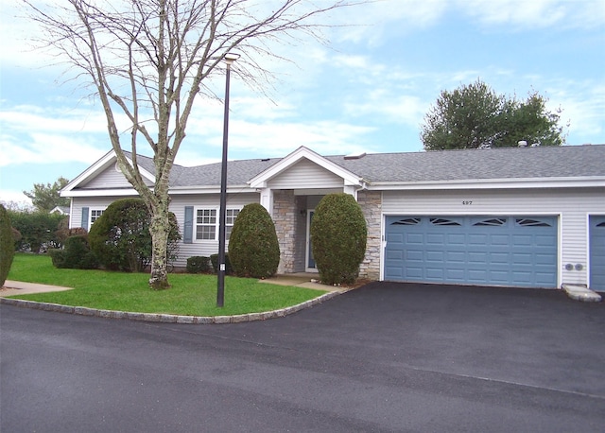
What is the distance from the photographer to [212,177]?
17.7 metres

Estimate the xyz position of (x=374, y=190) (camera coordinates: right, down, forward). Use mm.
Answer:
(2262, -813, 14055)

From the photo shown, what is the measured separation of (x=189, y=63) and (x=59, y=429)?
9069 mm

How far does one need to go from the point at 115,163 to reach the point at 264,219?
8745 millimetres

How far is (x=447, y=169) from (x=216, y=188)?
7.85 meters

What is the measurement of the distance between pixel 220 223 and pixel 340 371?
465 cm

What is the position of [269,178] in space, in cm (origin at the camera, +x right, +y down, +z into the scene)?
(-104, -122, 1430)

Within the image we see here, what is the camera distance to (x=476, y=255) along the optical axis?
13156 millimetres

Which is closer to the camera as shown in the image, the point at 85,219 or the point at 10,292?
the point at 10,292

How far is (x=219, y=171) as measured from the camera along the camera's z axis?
18672 mm

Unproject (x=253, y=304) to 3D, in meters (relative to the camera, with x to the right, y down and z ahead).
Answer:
(-1.00, 1.82, 9.26)

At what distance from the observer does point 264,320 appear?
8.40 m

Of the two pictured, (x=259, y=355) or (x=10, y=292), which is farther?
(x=10, y=292)

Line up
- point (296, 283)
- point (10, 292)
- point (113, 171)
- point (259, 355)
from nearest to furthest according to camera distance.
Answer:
point (259, 355) → point (10, 292) → point (296, 283) → point (113, 171)

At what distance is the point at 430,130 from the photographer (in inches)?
1340

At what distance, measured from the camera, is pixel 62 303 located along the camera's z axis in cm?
934

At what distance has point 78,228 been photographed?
61.0 ft

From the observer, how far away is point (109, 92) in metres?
11.0

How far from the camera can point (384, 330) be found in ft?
25.7

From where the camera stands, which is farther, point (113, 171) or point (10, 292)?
point (113, 171)

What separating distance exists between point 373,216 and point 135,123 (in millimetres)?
7364

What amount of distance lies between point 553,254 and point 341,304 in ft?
21.5

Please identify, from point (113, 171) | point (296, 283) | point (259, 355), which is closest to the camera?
point (259, 355)
